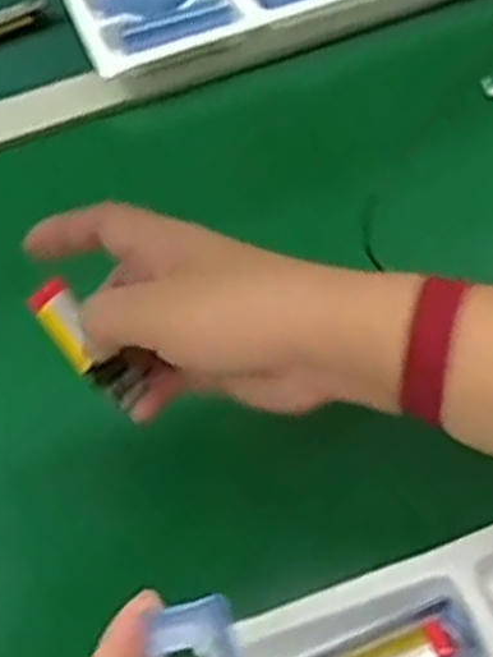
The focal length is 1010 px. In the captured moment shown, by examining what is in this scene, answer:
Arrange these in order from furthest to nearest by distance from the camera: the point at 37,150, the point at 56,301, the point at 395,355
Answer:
the point at 37,150 → the point at 56,301 → the point at 395,355

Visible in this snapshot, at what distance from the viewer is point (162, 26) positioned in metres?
0.72

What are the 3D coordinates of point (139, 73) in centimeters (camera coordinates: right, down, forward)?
(-7.4, -17.7, 71.4)

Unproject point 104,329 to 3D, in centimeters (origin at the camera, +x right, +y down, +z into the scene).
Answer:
(-5.8, 0.0, 42.1)

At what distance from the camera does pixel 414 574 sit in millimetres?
443

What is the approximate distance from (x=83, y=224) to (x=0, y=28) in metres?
0.35

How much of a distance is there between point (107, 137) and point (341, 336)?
38.1cm

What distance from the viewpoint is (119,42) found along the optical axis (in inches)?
28.27

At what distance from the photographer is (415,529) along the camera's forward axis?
2.192 ft

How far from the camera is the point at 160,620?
0.33 meters

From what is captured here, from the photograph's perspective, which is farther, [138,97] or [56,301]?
[138,97]

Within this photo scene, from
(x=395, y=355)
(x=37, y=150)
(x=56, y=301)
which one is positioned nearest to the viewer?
(x=395, y=355)

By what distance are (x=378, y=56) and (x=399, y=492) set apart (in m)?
0.31

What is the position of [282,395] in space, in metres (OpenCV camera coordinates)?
(0.016, 0.028, 0.424)

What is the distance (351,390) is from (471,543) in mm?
99

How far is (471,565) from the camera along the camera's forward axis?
0.44 m

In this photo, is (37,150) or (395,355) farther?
(37,150)

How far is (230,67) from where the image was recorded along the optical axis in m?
0.72

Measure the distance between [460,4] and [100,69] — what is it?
259mm

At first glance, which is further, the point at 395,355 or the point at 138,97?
the point at 138,97

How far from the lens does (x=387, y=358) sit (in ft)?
1.29

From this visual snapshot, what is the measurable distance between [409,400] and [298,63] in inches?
15.45

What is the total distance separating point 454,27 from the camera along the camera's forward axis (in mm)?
713
